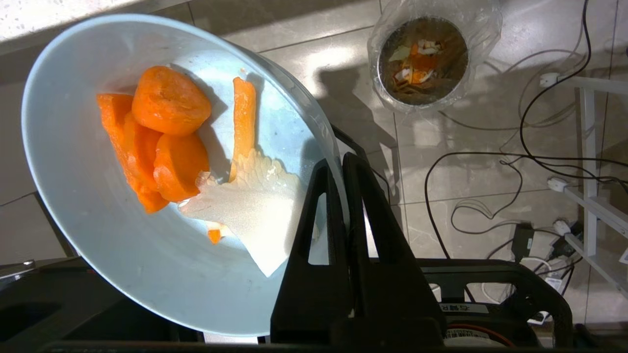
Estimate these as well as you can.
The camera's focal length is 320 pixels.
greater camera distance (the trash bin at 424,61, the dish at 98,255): trash bin
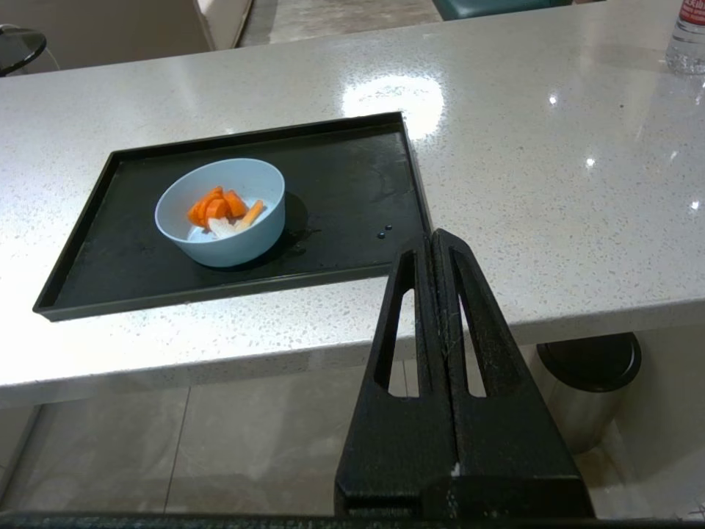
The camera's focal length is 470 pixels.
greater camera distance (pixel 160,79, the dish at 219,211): pixel 160,79
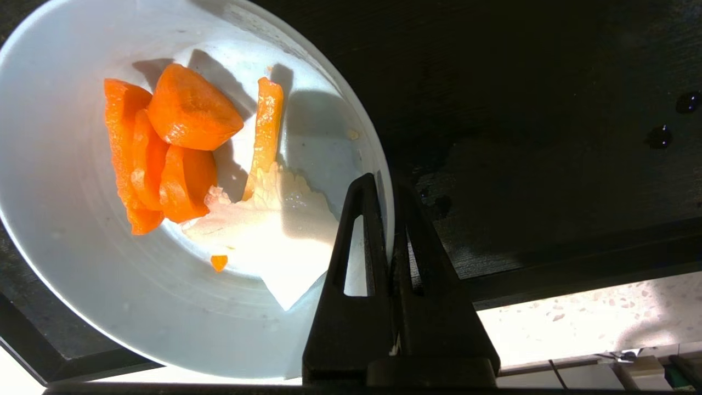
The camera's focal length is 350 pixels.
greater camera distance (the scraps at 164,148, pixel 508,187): pixel 508,187
